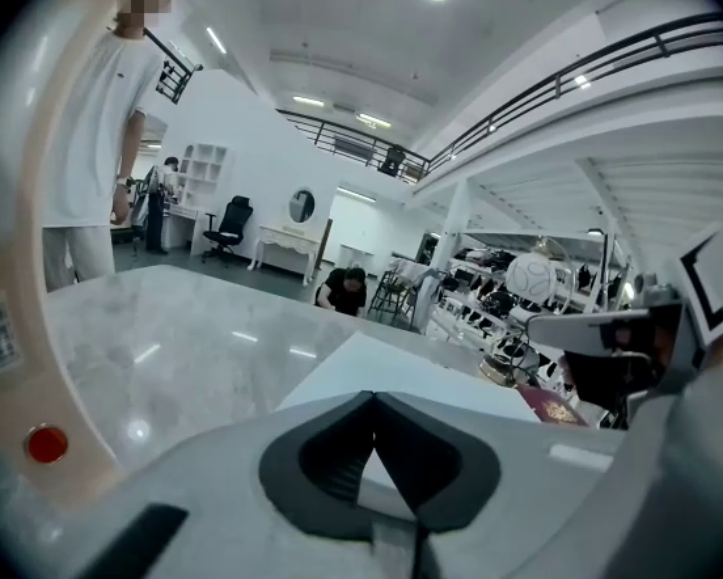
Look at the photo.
The range from the camera to point [528, 312] is 1.21 m.
Straight-line distance, point [528, 312] to point [390, 170]: 4.98 m.
Point [390, 170] lies at roughly 4.85 m from the camera.
The Euclidean distance from point [237, 296] to point [287, 182] measures 3.37 m.
The direct distance between point [291, 292] and point [383, 181] works out to 3.73 m.
